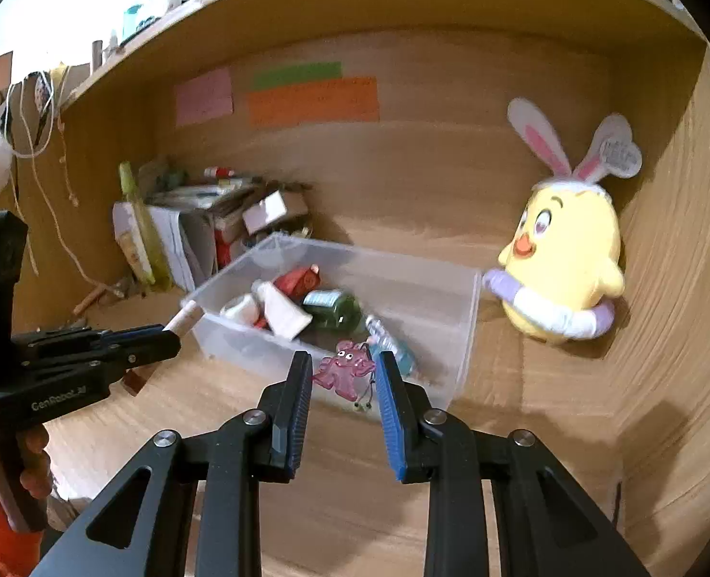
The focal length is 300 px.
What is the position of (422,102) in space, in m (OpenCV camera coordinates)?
(0.088, -0.234, 0.315)

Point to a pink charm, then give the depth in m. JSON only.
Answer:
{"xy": [345, 368], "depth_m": 0.125}

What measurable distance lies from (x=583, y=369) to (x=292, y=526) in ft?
1.05

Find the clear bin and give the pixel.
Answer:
(466, 325)

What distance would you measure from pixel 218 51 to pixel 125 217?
298 mm

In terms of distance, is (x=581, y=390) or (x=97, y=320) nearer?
(x=581, y=390)

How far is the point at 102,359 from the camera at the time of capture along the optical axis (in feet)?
0.35

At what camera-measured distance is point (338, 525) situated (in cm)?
15.8

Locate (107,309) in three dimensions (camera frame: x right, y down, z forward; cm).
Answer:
(-42.1, 3.6, 37.4)

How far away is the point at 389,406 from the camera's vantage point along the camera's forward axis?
0.09m

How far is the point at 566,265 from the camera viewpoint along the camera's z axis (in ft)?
0.73

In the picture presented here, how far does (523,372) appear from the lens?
0.856 feet

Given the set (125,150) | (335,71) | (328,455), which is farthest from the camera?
(125,150)

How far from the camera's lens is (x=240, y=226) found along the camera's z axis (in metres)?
0.42

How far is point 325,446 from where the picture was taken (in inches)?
8.45

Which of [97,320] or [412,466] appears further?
[97,320]

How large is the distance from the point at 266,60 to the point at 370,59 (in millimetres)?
160

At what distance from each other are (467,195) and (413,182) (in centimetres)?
7.6

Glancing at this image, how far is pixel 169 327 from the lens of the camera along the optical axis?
0.560 feet
